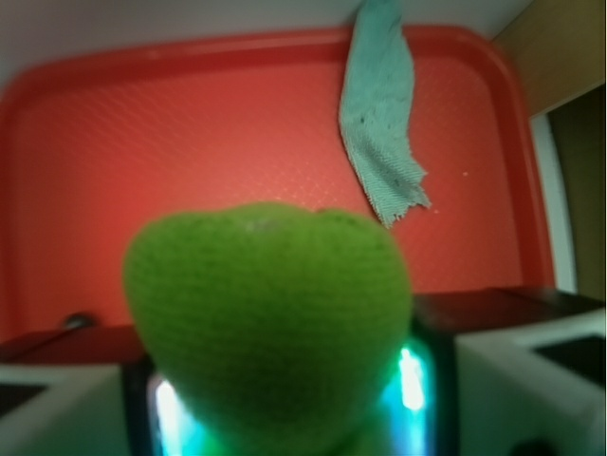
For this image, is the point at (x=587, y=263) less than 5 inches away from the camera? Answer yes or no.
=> no
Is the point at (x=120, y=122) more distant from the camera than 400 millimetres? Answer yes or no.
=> no
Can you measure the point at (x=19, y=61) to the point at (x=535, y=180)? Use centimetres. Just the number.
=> 37.7
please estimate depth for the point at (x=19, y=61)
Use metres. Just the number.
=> 0.196
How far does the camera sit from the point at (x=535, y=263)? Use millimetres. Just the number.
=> 216
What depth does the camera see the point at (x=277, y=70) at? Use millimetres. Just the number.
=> 220
